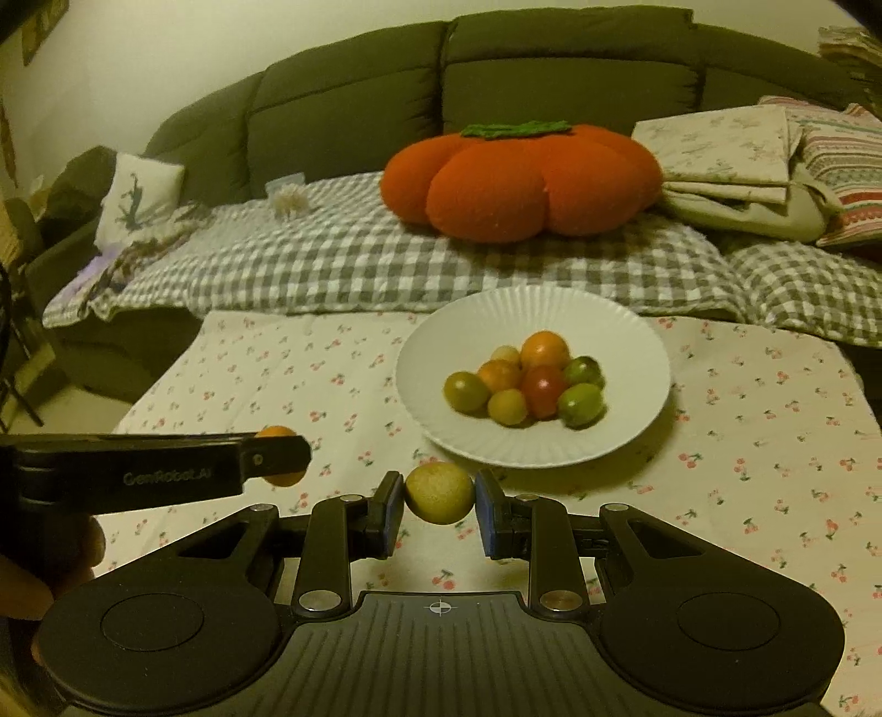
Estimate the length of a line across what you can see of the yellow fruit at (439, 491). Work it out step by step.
Physical span ≈ 2.1 cm
Opposite edges: (439, 461), (439, 524)
Span in pixels = 524 − 461 = 63 px
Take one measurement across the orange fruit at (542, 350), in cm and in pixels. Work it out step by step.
Physical span ≈ 3.7 cm
Opposite edges: (521, 350), (568, 350)
Span in pixels = 568 − 521 = 47 px
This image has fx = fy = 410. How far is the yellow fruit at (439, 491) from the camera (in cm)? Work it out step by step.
Depth = focal length × physical span / span in pixels = 410 × 2.1 / 63 = 13.7 cm
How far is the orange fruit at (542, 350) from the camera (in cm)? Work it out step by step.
Depth = focal length × physical span / span in pixels = 410 × 3.7 / 47 = 32.3 cm
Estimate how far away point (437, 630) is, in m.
0.051
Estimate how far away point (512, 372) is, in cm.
30.2
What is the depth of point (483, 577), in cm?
21.6
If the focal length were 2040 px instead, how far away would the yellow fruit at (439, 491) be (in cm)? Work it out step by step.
Depth = focal length × physical span / span in pixels = 2040 × 2.1 / 63 = 68.0 cm
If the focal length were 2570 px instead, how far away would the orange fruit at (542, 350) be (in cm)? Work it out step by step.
Depth = focal length × physical span / span in pixels = 2570 × 3.7 / 47 = 202.3 cm
